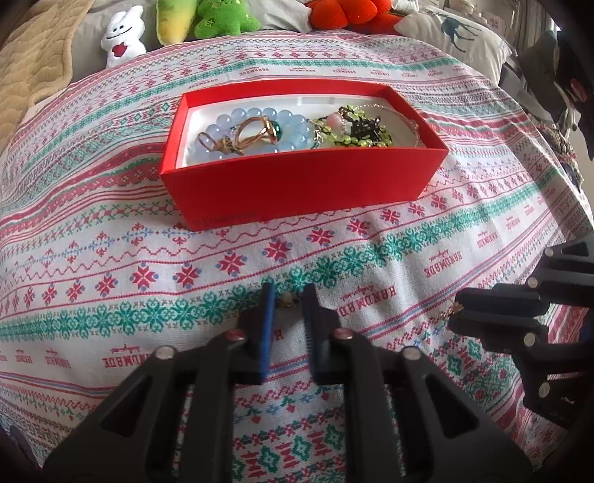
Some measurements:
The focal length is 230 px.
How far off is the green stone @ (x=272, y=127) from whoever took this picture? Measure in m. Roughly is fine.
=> Roughly 0.12m
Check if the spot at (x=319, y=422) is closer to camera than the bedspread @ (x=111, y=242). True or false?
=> True
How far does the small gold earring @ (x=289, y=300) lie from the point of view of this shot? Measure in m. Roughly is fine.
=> Roughly 0.12m
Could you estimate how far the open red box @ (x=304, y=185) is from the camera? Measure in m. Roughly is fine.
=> Roughly 0.13m
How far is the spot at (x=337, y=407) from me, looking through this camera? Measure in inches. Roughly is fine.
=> Roughly 4in
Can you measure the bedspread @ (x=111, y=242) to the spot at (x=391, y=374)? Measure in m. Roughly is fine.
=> Roughly 0.17m
